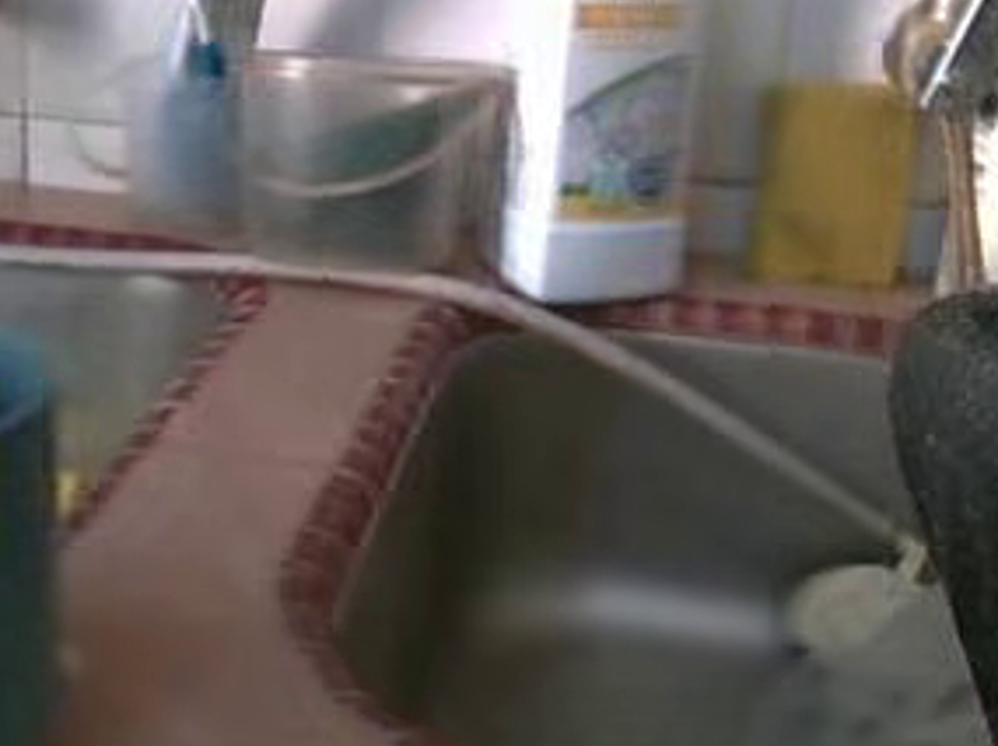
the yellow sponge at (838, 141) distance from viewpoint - 62.5 centimetres.
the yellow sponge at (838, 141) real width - 6.3 centimetres.
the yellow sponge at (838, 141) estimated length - 8.9 centimetres.
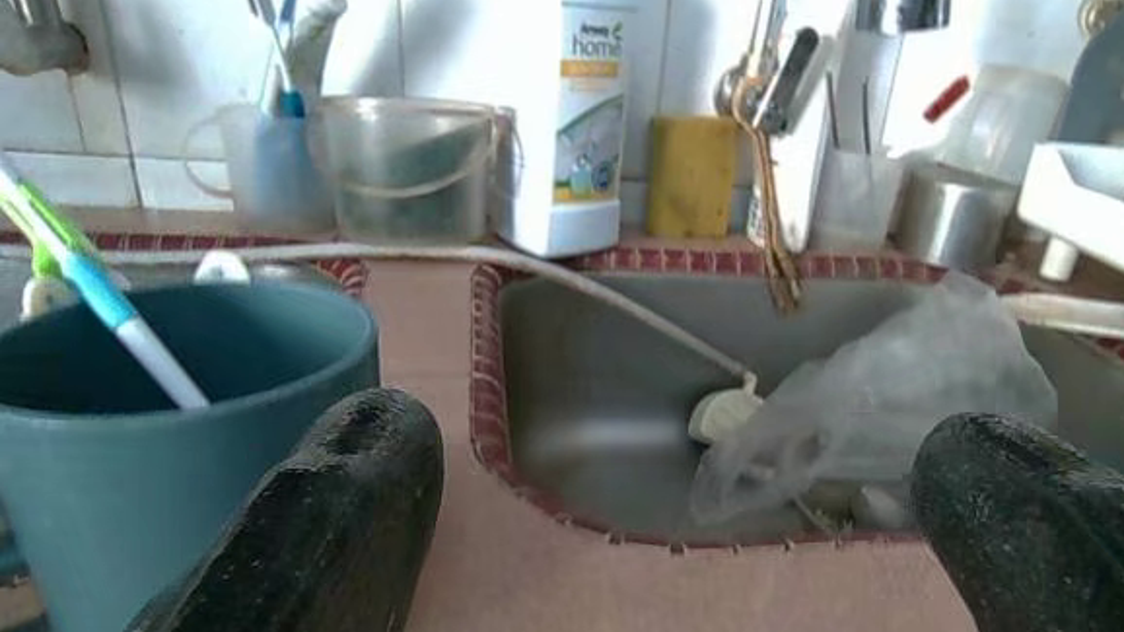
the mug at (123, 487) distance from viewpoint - 14.9 centimetres.
